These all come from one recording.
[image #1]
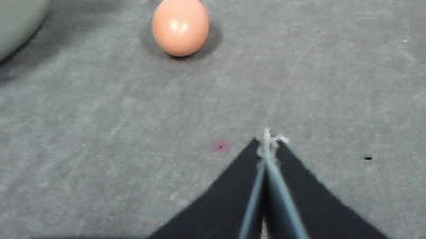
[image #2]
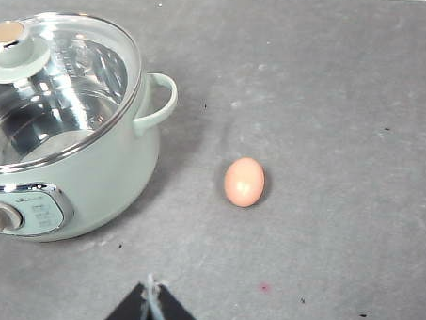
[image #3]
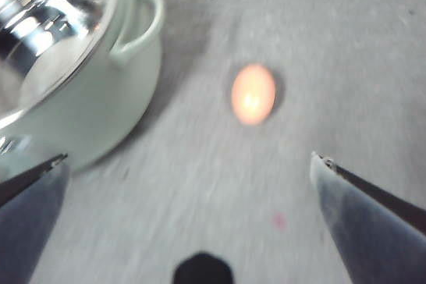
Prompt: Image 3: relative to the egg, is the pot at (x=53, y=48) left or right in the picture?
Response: left

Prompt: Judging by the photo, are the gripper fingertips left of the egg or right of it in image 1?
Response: right

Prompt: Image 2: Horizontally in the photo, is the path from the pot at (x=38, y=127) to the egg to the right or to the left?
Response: right

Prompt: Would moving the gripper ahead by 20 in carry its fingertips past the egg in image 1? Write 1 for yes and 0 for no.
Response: 1

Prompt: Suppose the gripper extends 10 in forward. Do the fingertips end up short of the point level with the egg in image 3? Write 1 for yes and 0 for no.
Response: 0

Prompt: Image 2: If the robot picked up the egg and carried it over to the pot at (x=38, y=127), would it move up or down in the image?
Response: up

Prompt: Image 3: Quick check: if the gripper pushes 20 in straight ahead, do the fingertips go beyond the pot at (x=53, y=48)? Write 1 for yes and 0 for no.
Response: 1

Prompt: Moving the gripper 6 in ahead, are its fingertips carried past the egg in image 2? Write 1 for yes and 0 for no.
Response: 0

